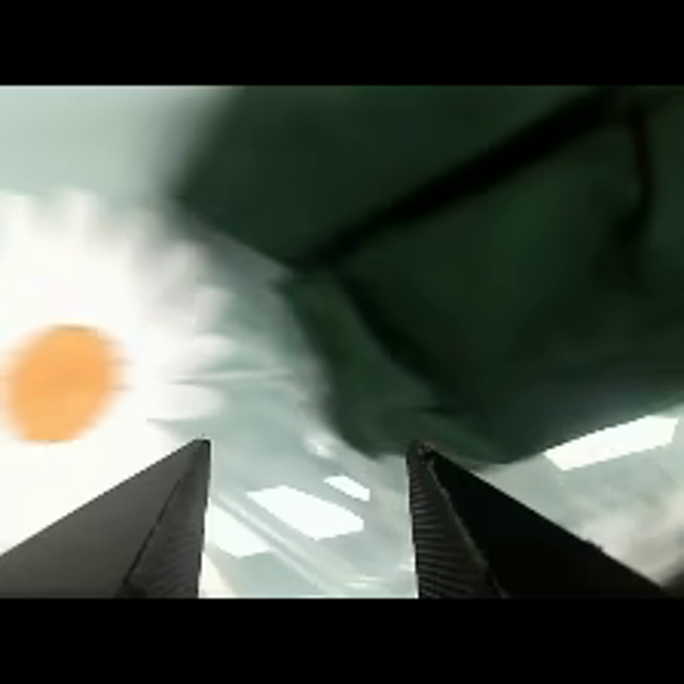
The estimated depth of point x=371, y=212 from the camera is 0.289 m.
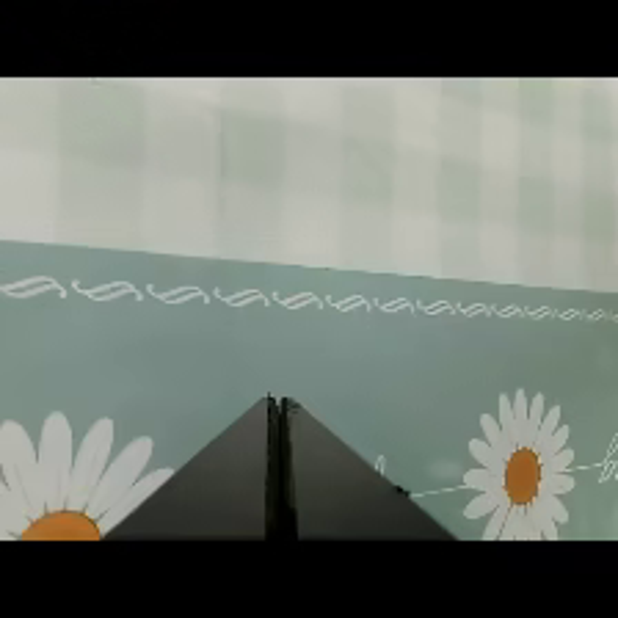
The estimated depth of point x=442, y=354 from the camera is 0.413 m.
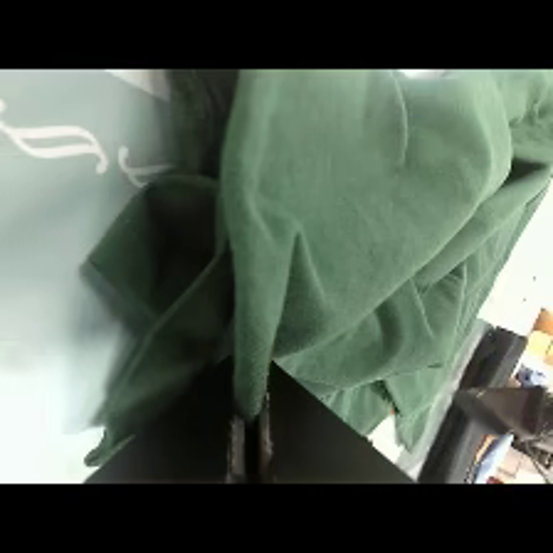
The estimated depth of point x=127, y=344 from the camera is 0.176 m.
